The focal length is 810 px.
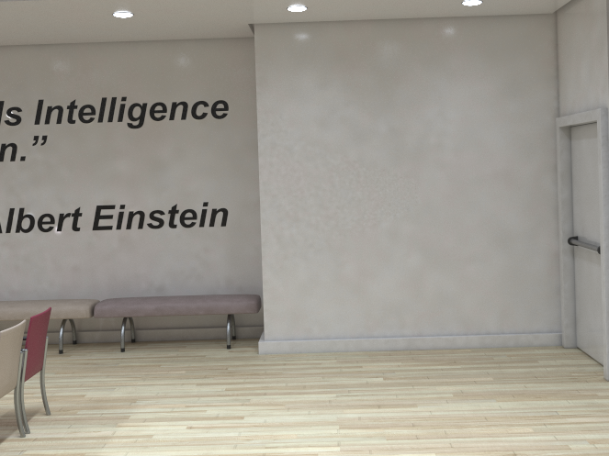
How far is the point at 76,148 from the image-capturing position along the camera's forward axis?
31.3 feet

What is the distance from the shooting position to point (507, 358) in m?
8.17

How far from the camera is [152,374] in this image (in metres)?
8.02

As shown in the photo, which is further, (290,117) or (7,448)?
(290,117)

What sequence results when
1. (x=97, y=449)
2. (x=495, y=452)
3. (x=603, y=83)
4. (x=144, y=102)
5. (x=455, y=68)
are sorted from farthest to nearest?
(x=144, y=102)
(x=455, y=68)
(x=603, y=83)
(x=97, y=449)
(x=495, y=452)

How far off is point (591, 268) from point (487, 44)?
8.36 ft

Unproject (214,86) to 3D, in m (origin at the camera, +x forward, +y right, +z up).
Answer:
(9.45, -1.05, 1.65)

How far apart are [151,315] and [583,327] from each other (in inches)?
180

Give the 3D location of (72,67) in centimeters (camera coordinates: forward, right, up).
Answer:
(948, -272, 188)

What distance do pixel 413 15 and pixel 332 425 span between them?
4281mm

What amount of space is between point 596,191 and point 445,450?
10.6 feet

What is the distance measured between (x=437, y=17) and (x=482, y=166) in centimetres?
164

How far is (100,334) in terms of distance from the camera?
31.6 ft

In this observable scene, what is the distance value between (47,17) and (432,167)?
4.16 metres

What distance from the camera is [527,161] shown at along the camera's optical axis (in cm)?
856

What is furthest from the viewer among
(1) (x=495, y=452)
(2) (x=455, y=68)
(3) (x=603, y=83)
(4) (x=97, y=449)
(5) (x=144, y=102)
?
(5) (x=144, y=102)

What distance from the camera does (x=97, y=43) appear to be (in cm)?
945

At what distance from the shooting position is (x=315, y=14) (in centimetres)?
805

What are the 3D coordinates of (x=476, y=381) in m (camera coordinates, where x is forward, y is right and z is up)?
(7.36, 1.54, -1.37)

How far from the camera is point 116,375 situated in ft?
26.4

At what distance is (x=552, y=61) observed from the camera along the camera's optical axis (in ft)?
27.8

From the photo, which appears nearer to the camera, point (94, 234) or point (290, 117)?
point (290, 117)

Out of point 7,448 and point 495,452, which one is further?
point 7,448
